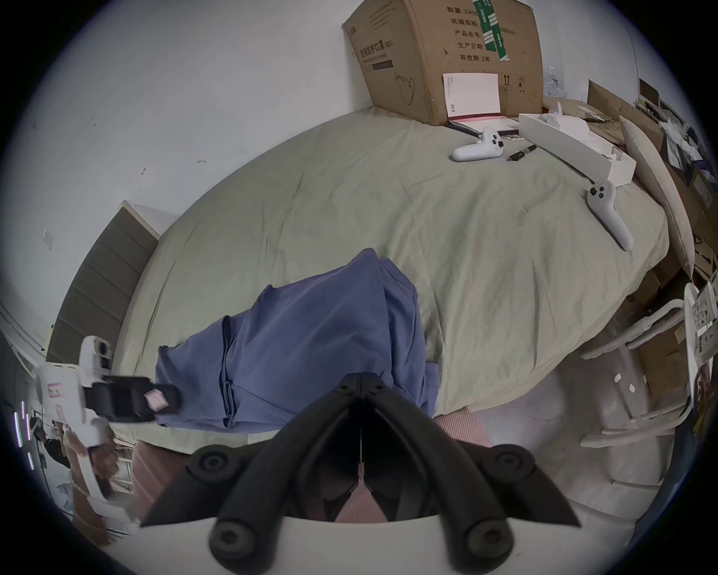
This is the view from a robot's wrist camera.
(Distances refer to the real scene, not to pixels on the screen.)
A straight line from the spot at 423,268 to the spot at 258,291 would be 9.2 inches long.
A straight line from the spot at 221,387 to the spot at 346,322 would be 7.7 inches long.
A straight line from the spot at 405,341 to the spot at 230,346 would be 9.4 inches long.
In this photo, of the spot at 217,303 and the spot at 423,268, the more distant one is the spot at 217,303.
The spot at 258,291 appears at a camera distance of 11.6 inches.
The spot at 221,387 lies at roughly 8.7 inches from the camera.
